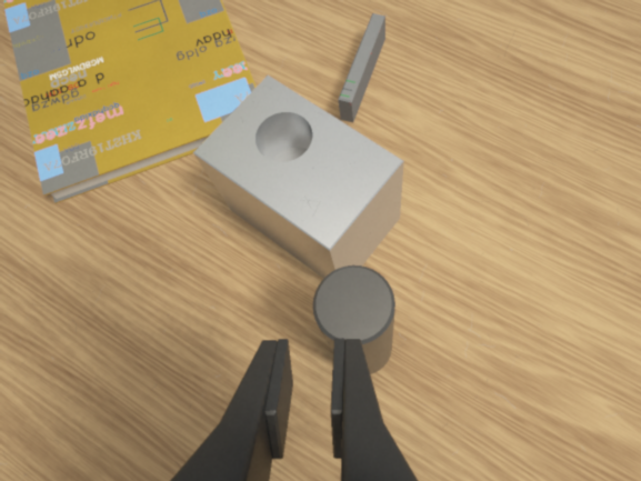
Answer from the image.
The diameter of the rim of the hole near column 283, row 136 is 0.9 inches.
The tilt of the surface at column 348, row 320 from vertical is 90°.
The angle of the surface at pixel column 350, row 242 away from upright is 0°.
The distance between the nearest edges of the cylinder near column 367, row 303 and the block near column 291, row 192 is 0.6 inches.
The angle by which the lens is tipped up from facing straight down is 23°.
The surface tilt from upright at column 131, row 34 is 90°.
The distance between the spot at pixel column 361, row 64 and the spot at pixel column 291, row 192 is 4.0 inches.
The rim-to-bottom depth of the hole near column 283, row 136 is 1.1 inches.
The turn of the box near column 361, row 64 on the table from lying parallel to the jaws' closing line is 71°.
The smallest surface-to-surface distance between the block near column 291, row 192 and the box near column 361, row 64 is 1.1 inches.
